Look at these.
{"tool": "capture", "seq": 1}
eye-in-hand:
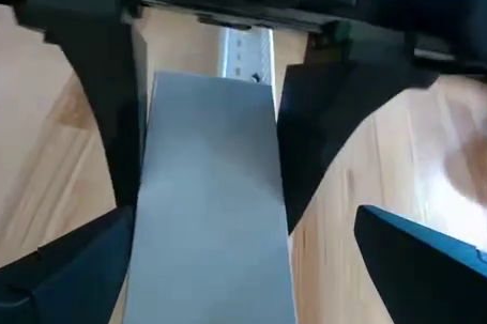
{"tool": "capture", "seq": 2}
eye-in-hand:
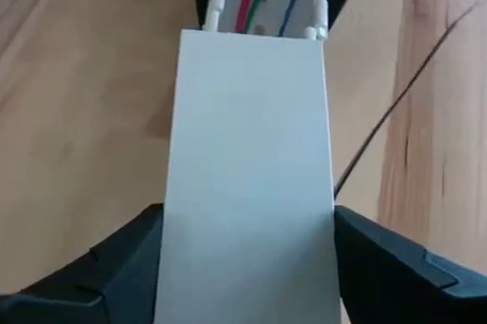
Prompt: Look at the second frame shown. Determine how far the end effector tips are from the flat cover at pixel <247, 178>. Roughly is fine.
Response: 1 inch away.

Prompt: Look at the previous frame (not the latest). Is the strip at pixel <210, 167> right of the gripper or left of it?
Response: That's left.

